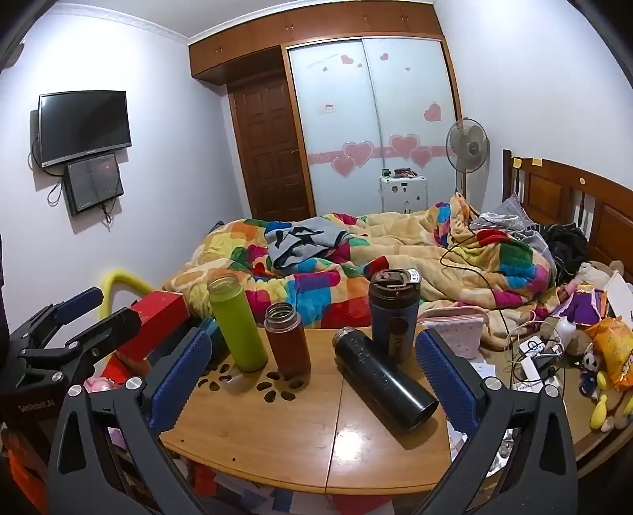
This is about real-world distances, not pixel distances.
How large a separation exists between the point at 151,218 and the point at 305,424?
5.792 feet

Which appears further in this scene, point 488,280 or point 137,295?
point 137,295

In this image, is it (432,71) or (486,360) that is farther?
(432,71)

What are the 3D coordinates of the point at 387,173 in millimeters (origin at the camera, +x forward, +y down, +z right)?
(1804, -722, 613)

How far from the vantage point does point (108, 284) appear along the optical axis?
1080 mm

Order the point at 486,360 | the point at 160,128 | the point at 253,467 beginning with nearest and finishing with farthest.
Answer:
1. the point at 253,467
2. the point at 486,360
3. the point at 160,128

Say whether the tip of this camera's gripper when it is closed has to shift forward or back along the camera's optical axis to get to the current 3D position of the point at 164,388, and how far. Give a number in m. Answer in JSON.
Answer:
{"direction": "back", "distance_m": 0.060}

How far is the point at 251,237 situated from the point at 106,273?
94.7 cm

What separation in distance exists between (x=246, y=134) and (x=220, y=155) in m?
0.44

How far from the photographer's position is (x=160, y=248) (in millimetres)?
1592

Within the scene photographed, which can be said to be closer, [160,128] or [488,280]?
[488,280]

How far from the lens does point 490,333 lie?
514 millimetres

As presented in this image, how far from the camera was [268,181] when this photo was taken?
2862 mm

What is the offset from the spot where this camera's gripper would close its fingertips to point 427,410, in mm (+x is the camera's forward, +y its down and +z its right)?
(116, 151, 148)

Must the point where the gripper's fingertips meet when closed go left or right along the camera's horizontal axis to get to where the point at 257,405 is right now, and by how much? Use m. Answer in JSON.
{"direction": "left", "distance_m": 0.087}

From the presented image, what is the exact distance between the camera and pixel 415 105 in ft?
5.69

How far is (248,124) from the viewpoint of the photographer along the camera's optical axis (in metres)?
2.57

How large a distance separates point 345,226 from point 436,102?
1.66 metres

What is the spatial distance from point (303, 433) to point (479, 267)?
0.75m

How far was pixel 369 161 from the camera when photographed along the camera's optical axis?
2069mm

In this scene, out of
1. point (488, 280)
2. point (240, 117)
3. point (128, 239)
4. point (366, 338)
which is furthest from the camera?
point (240, 117)

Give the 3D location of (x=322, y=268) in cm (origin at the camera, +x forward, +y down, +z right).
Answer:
(84.2, 1.8, 3.9)

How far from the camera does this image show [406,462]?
21.8 cm

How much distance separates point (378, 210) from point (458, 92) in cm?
147.3

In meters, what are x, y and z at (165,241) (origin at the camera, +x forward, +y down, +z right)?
(1.644, -0.166, -1.123)

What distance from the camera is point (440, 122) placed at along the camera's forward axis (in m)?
1.75

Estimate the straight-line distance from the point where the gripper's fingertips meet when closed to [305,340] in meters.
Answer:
0.27
